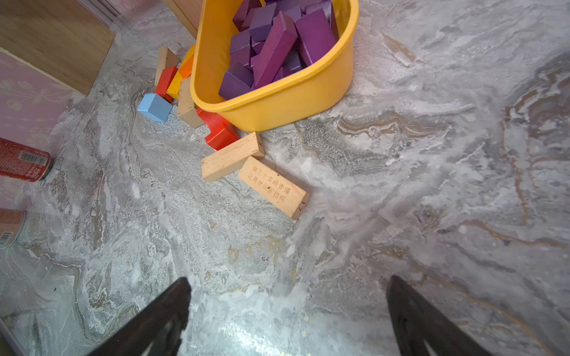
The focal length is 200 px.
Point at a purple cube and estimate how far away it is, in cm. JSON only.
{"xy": [238, 77], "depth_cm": 21.5}
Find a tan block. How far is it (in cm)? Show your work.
Pixel: (283, 194)
Edges: (265, 198), (280, 175)
Size in the image = sqrt((280 - 265)**2 + (198 - 175)**2) = 27 px
Actual size ~ 2.4 cm
Depth = focal length * actual size / size in the image = 200 * 2.4 / 27 = 17.8 cm
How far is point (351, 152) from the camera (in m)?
0.182
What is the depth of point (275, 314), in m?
0.163
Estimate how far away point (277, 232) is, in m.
0.185
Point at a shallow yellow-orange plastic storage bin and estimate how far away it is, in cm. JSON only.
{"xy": [307, 92], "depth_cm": 16.8}
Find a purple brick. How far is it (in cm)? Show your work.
Pixel: (317, 41)
Edges: (300, 43), (331, 30)
Size in the image = sqrt((331 - 300)**2 + (43 - 30)**2) = 34 px
Actual size ~ 3.1 cm
Depth = focal length * actual size / size in the image = 200 * 3.1 / 34 = 18.2 cm
